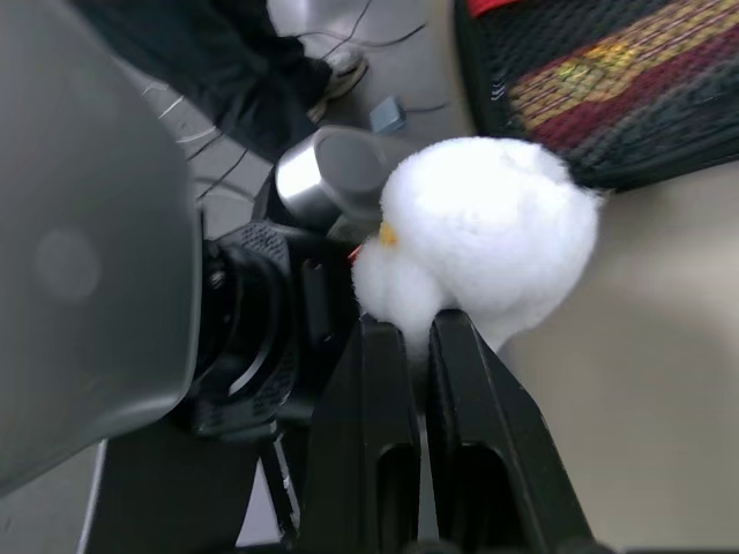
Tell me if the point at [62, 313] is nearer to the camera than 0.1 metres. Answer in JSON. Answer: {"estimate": true}
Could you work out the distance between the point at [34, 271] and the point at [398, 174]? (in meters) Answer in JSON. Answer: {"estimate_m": 0.064}
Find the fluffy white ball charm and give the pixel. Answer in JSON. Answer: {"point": [485, 236]}
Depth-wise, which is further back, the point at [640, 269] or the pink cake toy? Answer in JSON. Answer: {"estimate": null}
